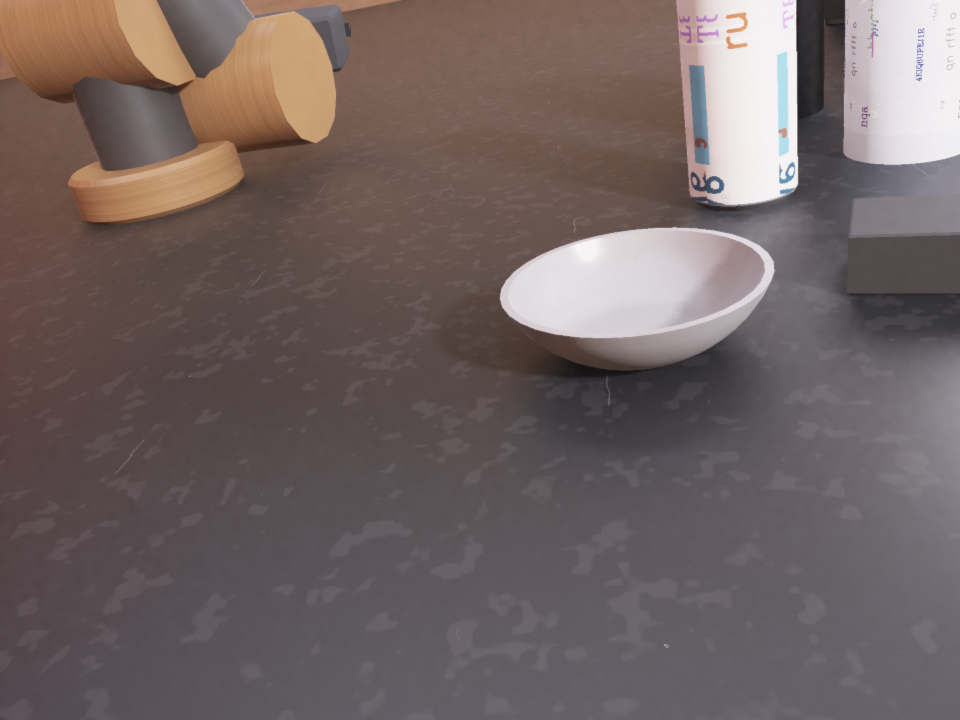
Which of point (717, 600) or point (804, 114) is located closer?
point (717, 600)

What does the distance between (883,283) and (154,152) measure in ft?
1.742

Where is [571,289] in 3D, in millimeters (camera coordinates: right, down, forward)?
(37, -28, 336)

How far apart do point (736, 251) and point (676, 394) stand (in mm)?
72

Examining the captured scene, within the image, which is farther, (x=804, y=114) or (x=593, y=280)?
(x=804, y=114)

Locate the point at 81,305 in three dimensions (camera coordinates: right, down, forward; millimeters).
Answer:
(-227, -31, 475)

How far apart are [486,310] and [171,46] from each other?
0.400 metres

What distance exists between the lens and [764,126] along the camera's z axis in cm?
39.2

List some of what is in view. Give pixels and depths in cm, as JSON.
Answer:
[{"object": "bowl", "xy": [638, 295], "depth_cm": 33.6}]

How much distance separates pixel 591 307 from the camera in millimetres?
334

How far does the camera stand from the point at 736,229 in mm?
395

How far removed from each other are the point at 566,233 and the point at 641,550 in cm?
24.9

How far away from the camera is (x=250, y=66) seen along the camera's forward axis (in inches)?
24.63

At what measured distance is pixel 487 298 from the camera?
0.376 metres

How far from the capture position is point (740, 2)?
0.368 m

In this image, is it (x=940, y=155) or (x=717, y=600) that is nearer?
(x=717, y=600)

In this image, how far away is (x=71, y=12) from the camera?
57.5 cm

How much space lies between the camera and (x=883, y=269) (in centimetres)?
30.5
